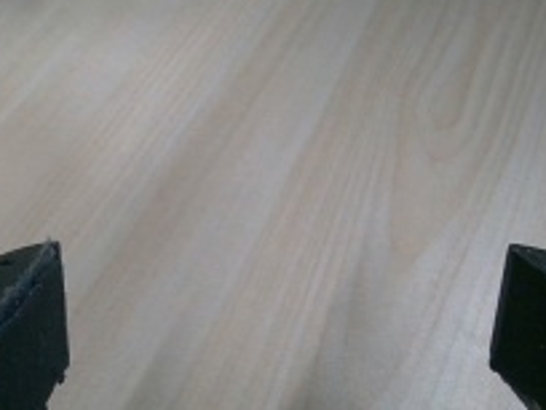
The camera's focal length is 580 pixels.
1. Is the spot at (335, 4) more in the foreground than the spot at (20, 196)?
No
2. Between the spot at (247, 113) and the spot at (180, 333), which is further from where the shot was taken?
The spot at (247, 113)
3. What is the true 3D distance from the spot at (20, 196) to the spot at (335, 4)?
12.7 centimeters
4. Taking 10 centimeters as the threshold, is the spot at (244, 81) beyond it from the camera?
Yes
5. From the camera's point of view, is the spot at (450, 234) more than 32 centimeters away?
No
